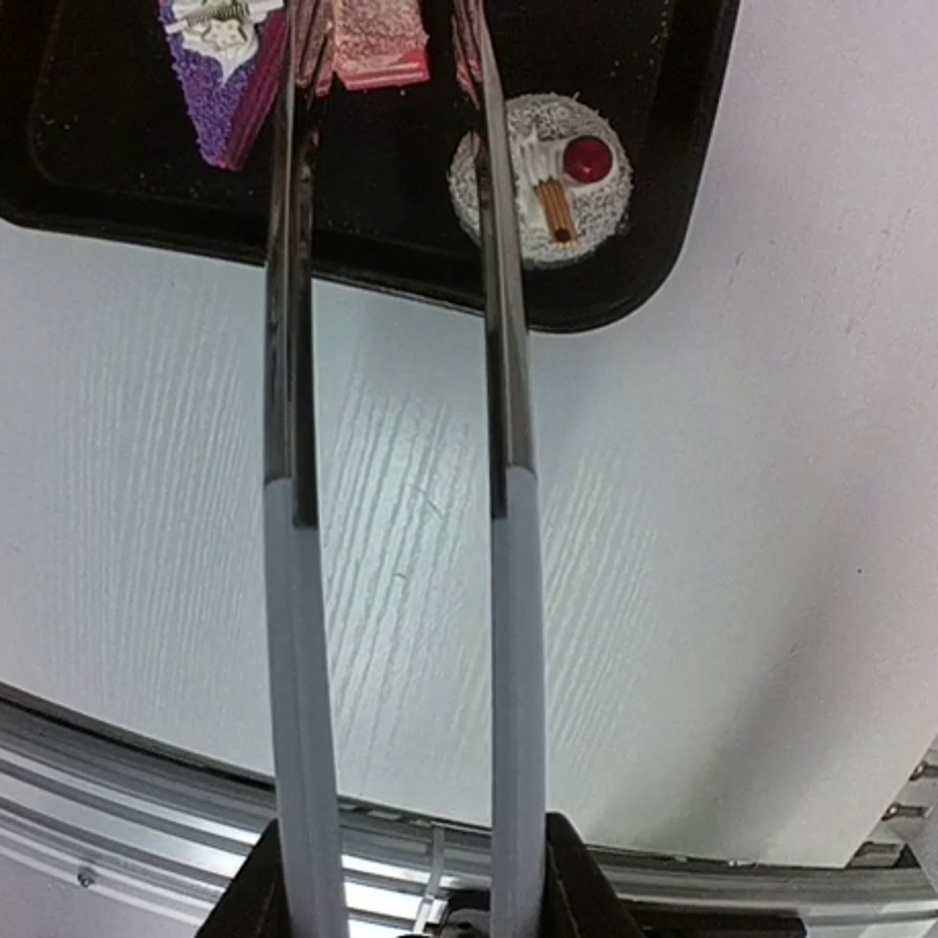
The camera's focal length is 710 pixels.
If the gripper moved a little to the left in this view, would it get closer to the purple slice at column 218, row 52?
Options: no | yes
yes
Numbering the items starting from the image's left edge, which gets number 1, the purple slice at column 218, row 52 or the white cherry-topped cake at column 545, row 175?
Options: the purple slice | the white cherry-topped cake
the purple slice
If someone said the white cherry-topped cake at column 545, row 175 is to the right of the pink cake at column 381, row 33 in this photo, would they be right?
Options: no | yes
yes
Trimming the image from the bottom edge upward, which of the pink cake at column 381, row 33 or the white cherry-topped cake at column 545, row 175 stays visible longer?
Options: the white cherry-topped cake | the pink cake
the pink cake
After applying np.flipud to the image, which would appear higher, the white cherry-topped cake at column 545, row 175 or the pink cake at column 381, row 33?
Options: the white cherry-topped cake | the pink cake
the white cherry-topped cake
